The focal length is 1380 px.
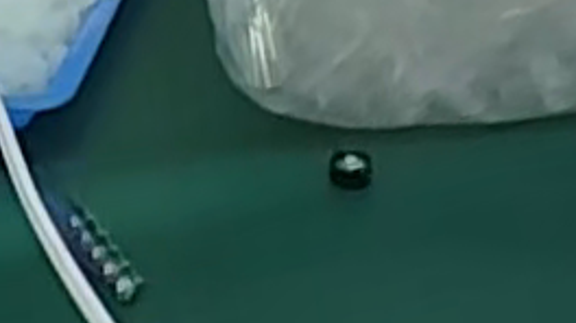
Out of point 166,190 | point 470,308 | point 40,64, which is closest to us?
point 470,308

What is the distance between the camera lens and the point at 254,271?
63.1 centimetres

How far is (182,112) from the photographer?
730 mm

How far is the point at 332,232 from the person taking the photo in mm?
653

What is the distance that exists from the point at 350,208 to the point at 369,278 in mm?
53

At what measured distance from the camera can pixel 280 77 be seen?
2.277ft

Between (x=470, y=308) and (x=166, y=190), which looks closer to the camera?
(x=470, y=308)

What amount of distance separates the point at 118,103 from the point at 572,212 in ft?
0.80

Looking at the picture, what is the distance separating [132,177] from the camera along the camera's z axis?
0.68m

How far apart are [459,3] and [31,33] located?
0.24 m

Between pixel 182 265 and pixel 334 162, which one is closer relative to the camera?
pixel 182 265

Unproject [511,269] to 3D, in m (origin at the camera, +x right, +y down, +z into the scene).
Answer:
(0.102, 0.049, 0.633)

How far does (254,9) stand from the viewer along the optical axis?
27.14 inches

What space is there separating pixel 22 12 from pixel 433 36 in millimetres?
243

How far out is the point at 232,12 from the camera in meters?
0.69

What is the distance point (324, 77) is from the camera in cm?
70.1

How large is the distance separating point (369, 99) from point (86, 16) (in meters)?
0.19

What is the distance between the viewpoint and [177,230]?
0.65m

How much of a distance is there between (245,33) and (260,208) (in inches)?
3.52

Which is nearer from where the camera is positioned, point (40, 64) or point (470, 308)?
point (470, 308)

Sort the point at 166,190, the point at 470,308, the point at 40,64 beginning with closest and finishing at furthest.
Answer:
the point at 470,308 < the point at 166,190 < the point at 40,64

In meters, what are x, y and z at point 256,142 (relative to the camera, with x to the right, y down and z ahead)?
(-0.016, -0.010, 0.717)

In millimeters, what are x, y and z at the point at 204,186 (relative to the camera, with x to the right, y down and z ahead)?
(-41, 12, 677)
